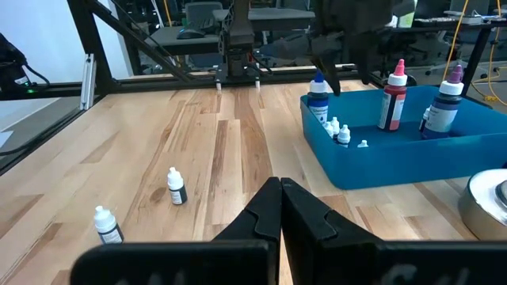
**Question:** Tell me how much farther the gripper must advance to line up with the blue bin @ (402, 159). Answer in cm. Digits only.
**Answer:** 18.3

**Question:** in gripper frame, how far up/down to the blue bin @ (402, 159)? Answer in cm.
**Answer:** down: 6.9

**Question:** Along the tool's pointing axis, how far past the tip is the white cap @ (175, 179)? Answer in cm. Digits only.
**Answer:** 17.3

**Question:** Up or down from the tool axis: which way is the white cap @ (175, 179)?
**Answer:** down

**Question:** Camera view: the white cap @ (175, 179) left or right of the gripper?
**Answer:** left

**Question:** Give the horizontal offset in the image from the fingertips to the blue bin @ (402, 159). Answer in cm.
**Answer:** right: 16.2

